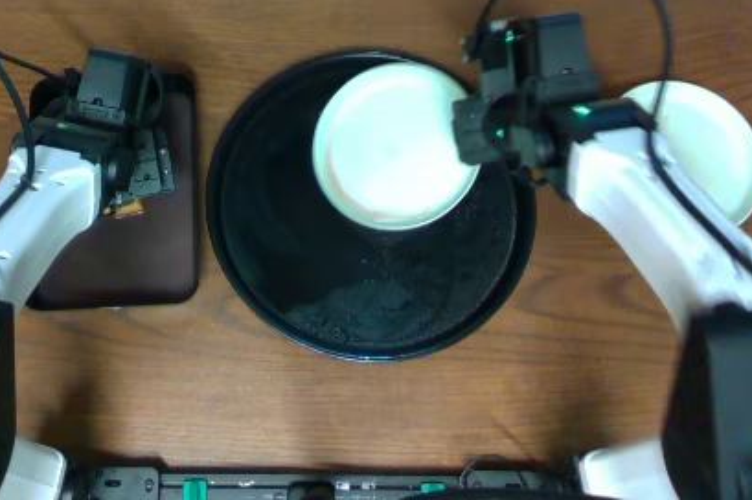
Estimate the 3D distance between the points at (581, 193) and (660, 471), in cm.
19.1
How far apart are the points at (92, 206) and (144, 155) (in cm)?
20.5
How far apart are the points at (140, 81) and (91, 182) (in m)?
0.146
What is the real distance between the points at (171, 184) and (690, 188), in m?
0.474
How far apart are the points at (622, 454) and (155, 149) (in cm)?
47.9
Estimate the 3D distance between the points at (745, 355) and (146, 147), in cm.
54.3
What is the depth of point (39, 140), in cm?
63.1
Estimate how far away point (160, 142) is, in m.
0.850
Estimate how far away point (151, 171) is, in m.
0.822
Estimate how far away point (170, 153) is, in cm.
84.4
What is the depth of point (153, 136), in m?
0.822
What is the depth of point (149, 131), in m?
0.822
